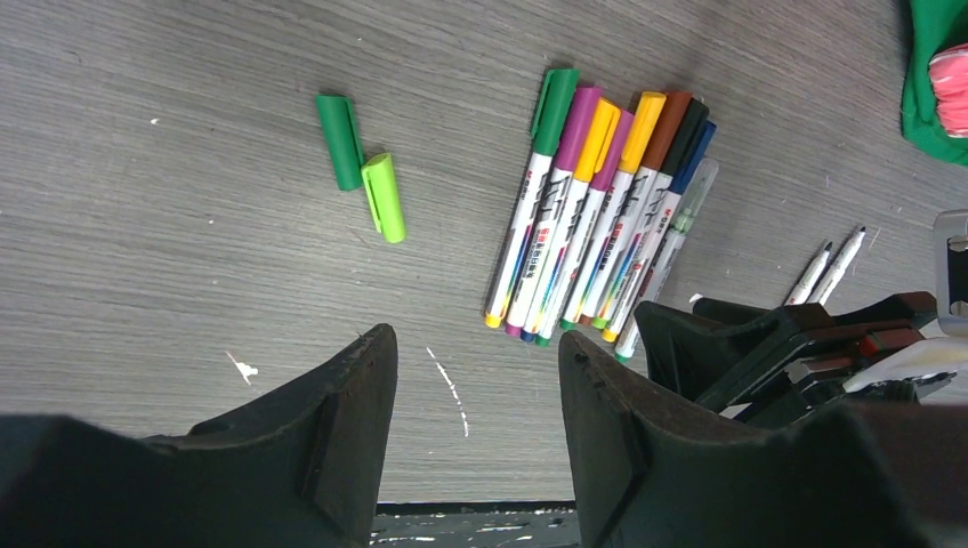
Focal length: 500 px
> Test item: indicate whether the pen located at 563,79 is located left or right of the gripper.
Right.
> Test item: indicate whether the green cap located at 333,105 is located left or right of the gripper.
Left.
> How far forward along the tool axis does the green cap located at 333,105 sit relative to the gripper's fingertips?
About 10.2 cm.
> Distance from the jaw tips to the pen located at 563,79 along the approach axis?
About 13.3 cm.
